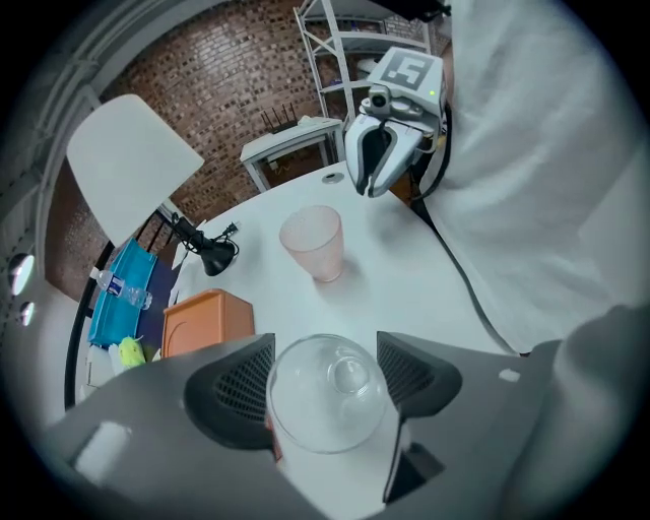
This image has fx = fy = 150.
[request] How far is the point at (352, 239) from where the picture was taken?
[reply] Depth: 28.0 centimeters.
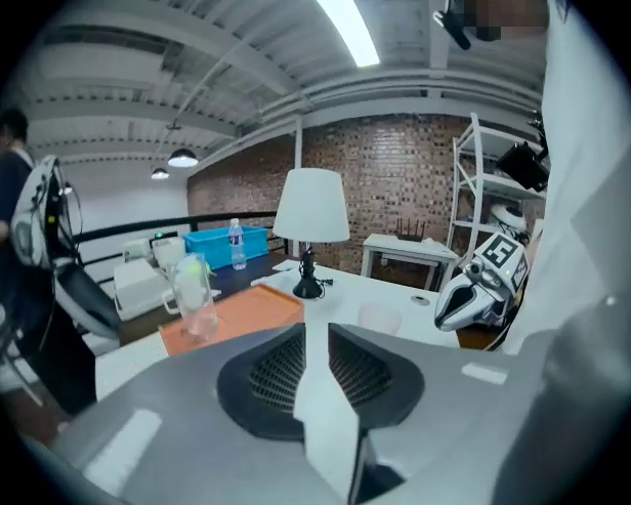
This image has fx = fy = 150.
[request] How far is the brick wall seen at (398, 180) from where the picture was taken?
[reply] Depth: 170.7 centimeters.
